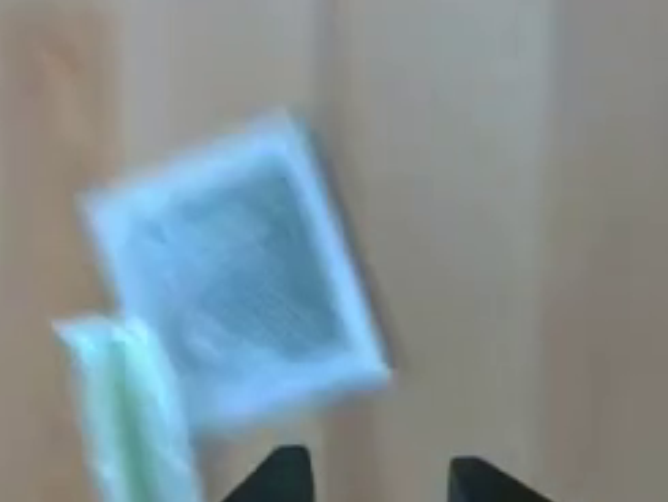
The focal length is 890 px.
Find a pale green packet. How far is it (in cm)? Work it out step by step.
Location: (132, 421)
Edges: (89, 455), (190, 431)
Span in pixels = sqrt((190 - 89)**2 + (455 - 431)**2) = 104 px
Actual span ~ 2.4 cm
Depth = focal length * actual span / span in pixels = 890 * 2.4 / 104 = 20.5 cm
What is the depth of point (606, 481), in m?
0.184
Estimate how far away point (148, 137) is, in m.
0.190
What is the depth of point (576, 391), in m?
0.183
